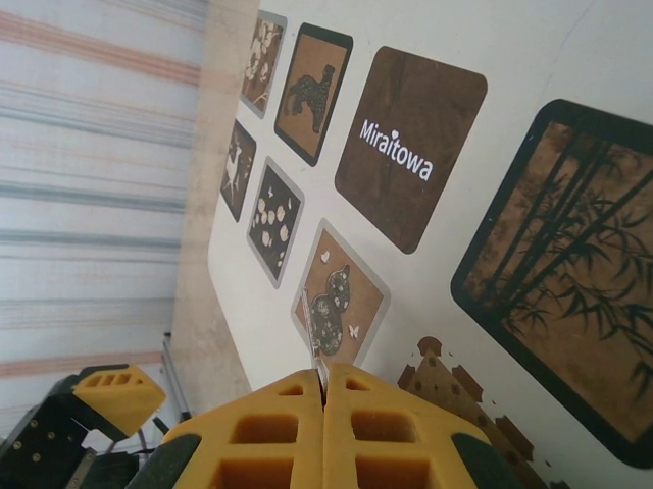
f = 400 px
Seen from the camera, the surface at (42, 210) lies further off than the key at (314, 346) by about 503 millimetres.
The surface at (150, 137) is at a depth of 670 millimetres.
With the surface at (251, 352) set to zero depth, the surface at (142, 357) sits at 593 millimetres.
